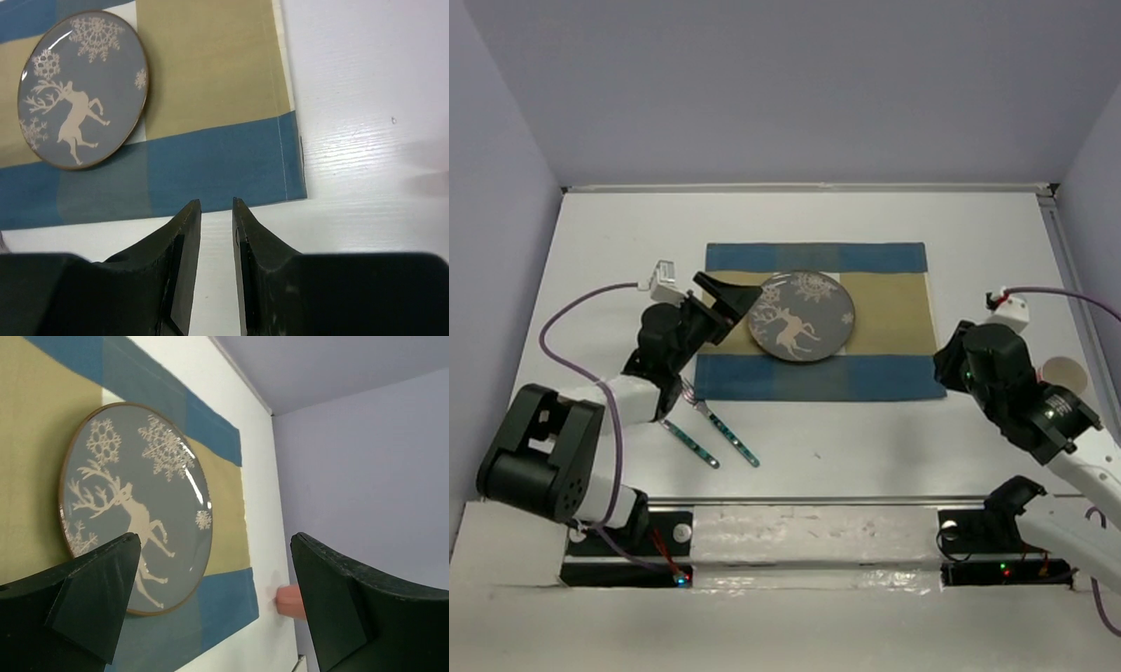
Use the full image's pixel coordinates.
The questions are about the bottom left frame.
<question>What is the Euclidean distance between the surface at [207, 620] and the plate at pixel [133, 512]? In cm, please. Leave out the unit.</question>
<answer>18.4</answer>
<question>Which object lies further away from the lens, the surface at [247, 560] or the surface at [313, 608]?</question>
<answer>surface at [247, 560]</answer>
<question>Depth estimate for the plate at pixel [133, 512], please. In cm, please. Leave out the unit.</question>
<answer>26.8</answer>
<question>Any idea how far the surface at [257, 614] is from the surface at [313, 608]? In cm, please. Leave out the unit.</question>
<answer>42.4</answer>
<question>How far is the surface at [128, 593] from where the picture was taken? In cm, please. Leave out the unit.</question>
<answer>13.4</answer>
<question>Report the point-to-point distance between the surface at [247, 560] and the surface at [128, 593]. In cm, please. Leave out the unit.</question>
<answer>38.3</answer>
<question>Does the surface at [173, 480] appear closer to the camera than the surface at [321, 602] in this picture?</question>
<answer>no</answer>
